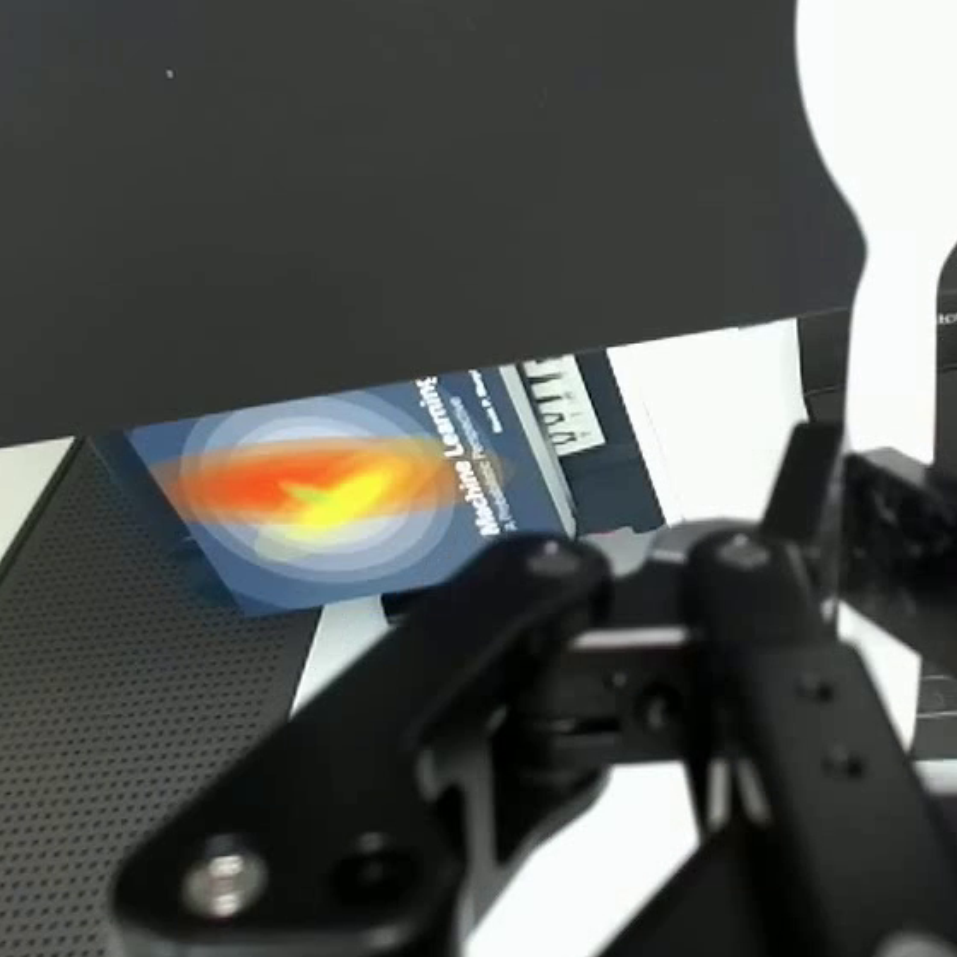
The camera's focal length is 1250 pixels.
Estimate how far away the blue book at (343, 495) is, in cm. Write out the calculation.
Actual span ≈ 25.5 cm
Endpoints: (172, 526), (554, 459)
Apparent span = √((554 - 172)² + (526 - 459)²) = 388 px
Depth = focal length · actual span / apparent span = 1250 · 25.5 / 388 = 82.2 cm
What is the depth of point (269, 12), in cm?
37.1
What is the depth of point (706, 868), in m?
0.089
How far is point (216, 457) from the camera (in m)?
0.774
